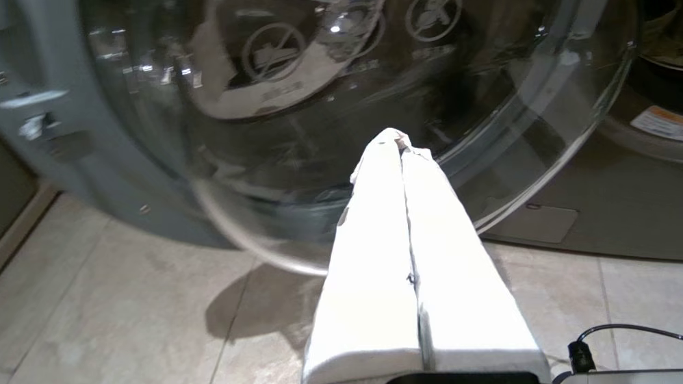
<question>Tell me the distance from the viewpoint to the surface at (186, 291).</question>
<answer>About 86.9 centimeters</answer>
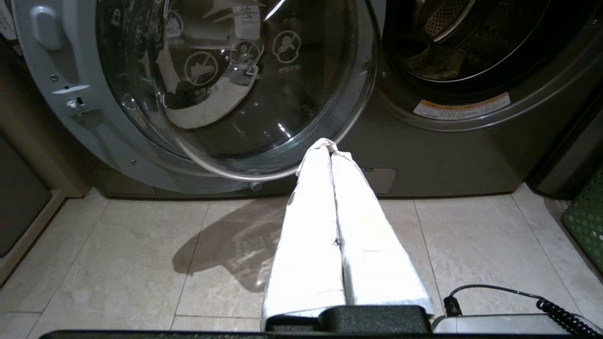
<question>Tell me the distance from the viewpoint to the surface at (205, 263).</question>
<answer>About 86.6 centimeters</answer>
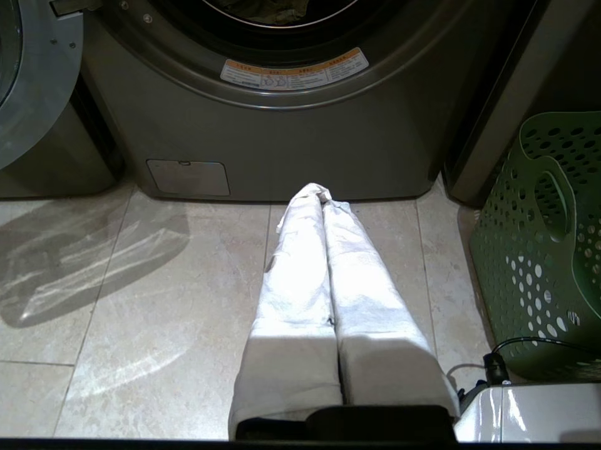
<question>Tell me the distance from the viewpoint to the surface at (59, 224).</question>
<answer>About 90.8 centimeters</answer>
